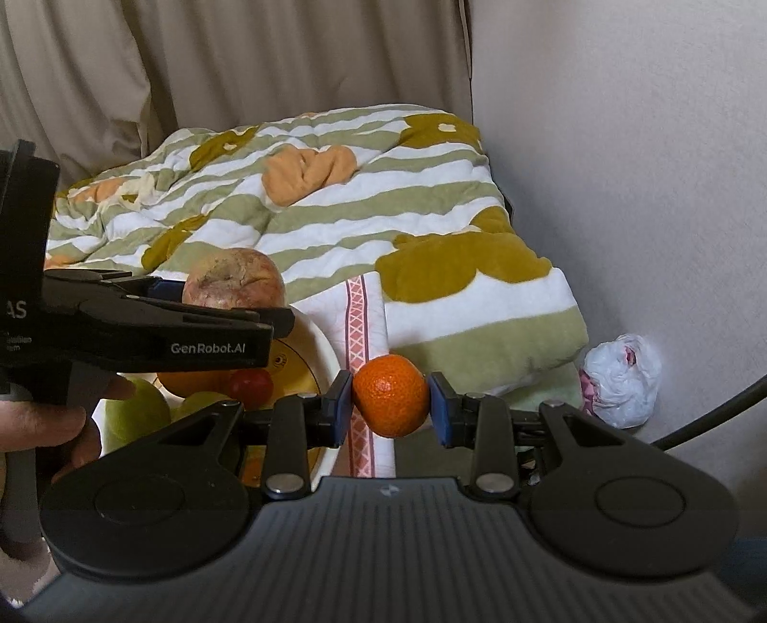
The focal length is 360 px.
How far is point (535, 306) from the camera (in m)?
0.384
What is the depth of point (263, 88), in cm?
108.9
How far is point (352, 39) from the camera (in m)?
0.993
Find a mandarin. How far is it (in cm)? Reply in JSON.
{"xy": [391, 396], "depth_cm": 12.3}
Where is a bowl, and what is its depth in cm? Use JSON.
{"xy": [322, 346], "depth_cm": 23.5}
